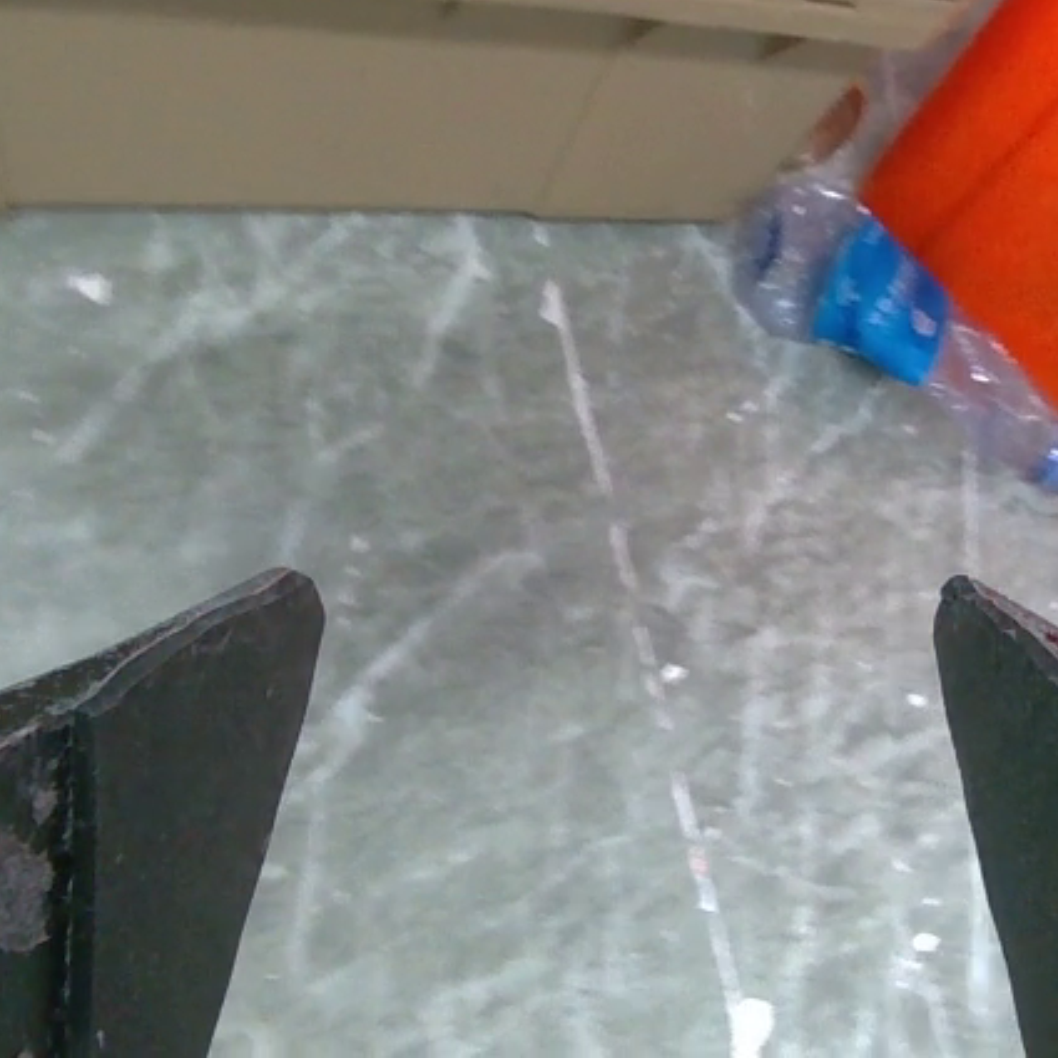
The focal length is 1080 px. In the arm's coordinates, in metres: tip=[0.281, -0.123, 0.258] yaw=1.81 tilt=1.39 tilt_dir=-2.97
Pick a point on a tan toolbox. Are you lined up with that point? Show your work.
Tan toolbox: pixel (556, 38)
Spot straight below the gripper: (364, 843)
Gap right in the image ≈ 0.010 m
Gap up in the image ≈ 0.240 m
Image right, in the arm's axes = (cos(yaw), sin(yaw)) = (cos(1.81), sin(1.81)) = (-0.237, 0.972)
Image up, in the arm's axes = (-sin(yaw), cos(yaw)) = (-0.972, -0.237)
Move = gap right · image right + gap up · image up = 0.010 · (-0.237, 0.972) + 0.240 · (-0.972, -0.237) = (-0.236, -0.047) m
Goal = tip + move = (0.281, -0.123) + (-0.236, -0.047) = (0.045, -0.170) m
Length of the move = √((-0.236)² + (-0.047)²) = 0.241 m
Lined up (within 0.02 m)? 0.241 ≥ 0.02, so no
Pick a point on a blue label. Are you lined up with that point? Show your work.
Blue label: pixel (884, 299)
Spot straight below the gripper: (364, 843)
Gap right in the image ≈ 0.185 m
Gap up in the image ≈ 0.235 m
Image right, in the arm's axes = (cos(yaw), sin(yaw)) = (cos(1.81), sin(1.81)) = (-0.237, 0.972)
Image up, in the arm's axes = (-sin(yaw), cos(yaw)) = (-0.972, -0.237)
Move = gap right · image right + gap up · image up = 0.185 · (-0.237, 0.972) + 0.235 · (-0.972, -0.237) = (-0.272, 0.124) m
Goal = tip + move = (0.281, -0.123) + (-0.272, 0.124) = (0.009, 0.001) m
Length of the move = √((-0.272)² + 0.124²) = 0.299 m
Lined up (within 0.02 m)? 0.299 ≥ 0.02, so no
